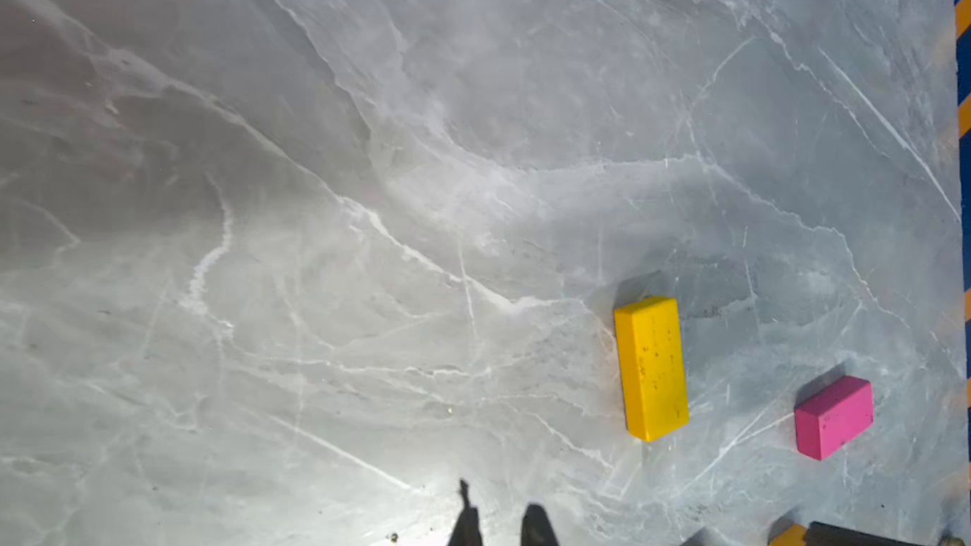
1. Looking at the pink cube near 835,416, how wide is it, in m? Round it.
0.04 metres
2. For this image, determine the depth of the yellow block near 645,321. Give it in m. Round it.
0.22 metres
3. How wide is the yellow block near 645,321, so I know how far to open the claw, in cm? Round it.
3 centimetres
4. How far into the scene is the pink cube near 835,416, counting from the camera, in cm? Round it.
30 centimetres
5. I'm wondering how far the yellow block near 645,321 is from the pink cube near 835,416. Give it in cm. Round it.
17 centimetres
